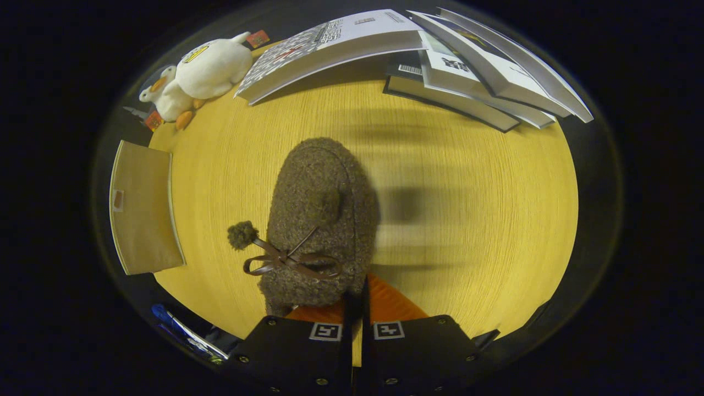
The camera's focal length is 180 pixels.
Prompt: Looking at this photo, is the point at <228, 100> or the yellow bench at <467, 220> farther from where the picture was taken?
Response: the point at <228, 100>

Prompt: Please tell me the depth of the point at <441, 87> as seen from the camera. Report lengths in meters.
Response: approx. 0.122 meters

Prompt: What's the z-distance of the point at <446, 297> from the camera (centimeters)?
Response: approx. 16.9 centimeters

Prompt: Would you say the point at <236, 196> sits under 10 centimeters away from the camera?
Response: nope

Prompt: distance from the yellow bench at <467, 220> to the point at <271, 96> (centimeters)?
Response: approx. 31.9 centimeters

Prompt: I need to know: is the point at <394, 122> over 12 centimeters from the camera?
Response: yep

